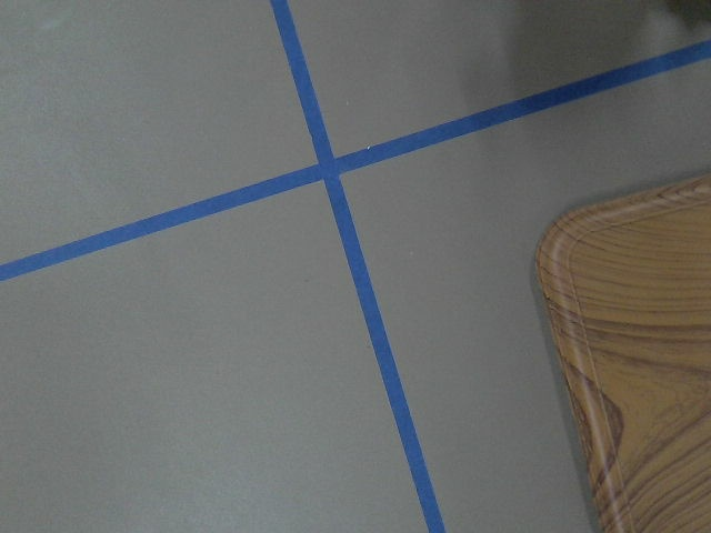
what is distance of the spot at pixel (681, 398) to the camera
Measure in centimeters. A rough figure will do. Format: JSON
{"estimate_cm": 29}
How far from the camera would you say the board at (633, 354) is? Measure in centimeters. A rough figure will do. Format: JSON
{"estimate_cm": 29}
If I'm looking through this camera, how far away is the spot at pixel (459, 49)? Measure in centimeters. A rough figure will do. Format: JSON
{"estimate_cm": 30}
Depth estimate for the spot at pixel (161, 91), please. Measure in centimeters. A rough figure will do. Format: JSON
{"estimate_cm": 32}
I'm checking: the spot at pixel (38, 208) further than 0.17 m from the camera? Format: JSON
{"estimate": true}
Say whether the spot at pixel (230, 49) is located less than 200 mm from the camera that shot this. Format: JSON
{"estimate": false}
